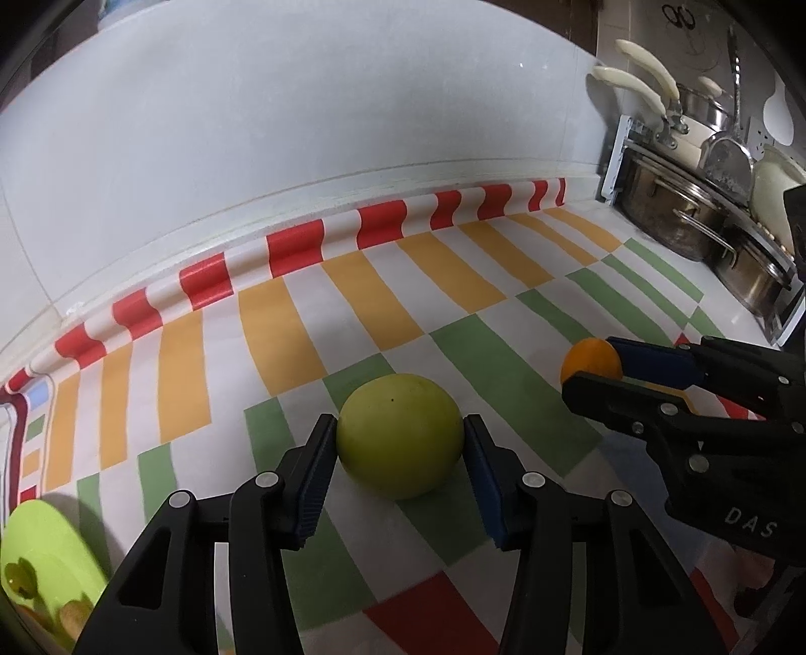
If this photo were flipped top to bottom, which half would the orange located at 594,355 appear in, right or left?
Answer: right
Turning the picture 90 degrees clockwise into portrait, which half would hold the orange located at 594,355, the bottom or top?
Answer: bottom
